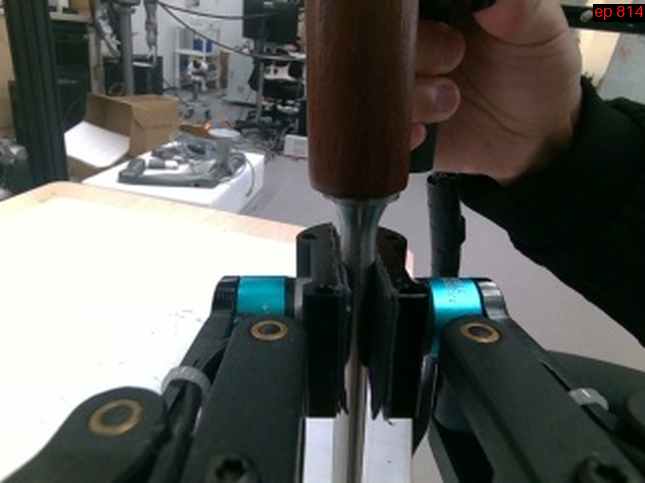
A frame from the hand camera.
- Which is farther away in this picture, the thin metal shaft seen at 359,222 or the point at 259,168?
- the point at 259,168
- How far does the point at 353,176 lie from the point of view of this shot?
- roughly 0.08 m
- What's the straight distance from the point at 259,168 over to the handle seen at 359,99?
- roughly 2.38 m
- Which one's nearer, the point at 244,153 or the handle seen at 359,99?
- the handle seen at 359,99
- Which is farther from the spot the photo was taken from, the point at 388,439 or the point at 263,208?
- the point at 263,208
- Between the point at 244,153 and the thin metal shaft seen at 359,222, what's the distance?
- roughly 2.43 m
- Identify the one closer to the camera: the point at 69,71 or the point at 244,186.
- the point at 244,186
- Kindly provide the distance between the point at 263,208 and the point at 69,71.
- roughly 2.07 m
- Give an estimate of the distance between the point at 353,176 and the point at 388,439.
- roughly 0.27 m
